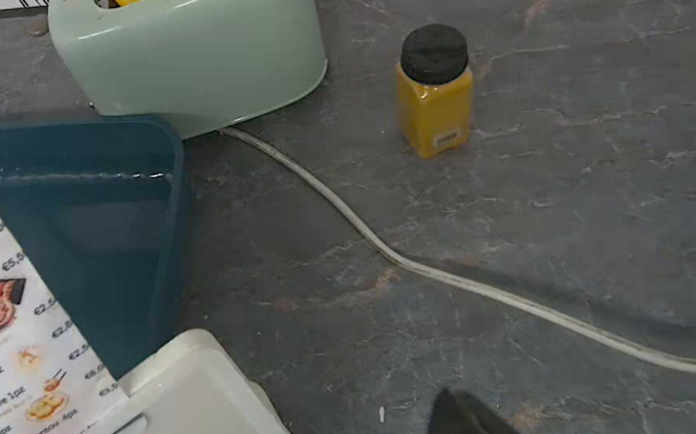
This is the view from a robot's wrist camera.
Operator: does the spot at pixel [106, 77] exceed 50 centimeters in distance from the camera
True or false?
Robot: False
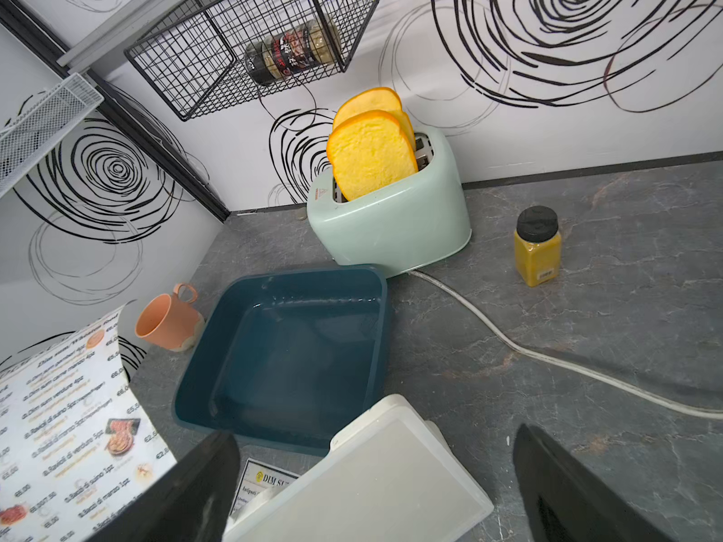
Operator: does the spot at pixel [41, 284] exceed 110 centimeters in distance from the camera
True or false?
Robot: False
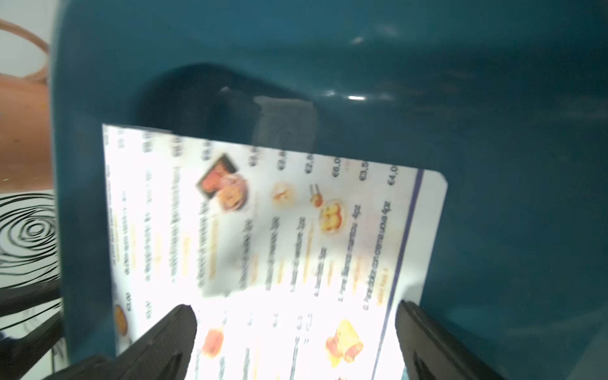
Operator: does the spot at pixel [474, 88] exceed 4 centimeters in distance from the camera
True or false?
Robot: True
